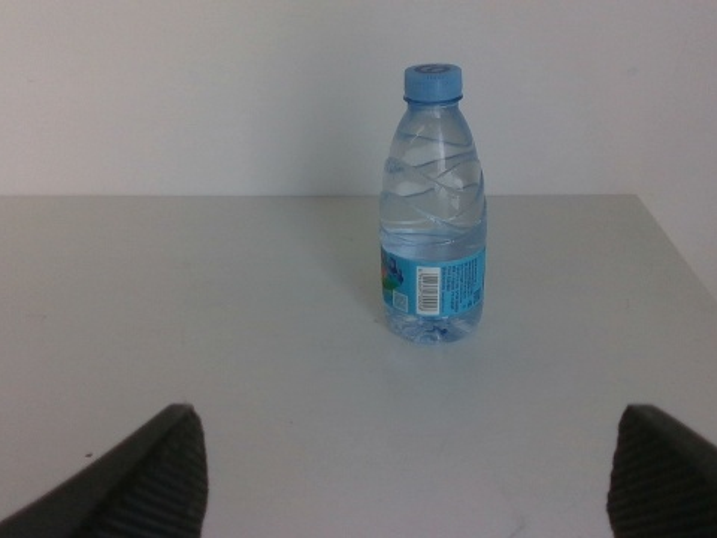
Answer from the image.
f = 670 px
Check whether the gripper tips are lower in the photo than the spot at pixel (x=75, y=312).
Yes.
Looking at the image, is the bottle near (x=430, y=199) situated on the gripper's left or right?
Right.
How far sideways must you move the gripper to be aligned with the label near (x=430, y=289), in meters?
Right by 0.025m.
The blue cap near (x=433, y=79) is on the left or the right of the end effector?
Right.
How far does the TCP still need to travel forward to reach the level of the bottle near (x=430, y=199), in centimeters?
Approx. 25.6cm.
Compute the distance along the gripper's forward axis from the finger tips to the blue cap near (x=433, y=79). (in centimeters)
Approx. 25.9cm.
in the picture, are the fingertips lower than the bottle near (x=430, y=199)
Yes.
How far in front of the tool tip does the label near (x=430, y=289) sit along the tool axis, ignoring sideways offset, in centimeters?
Approx. 25.8cm.
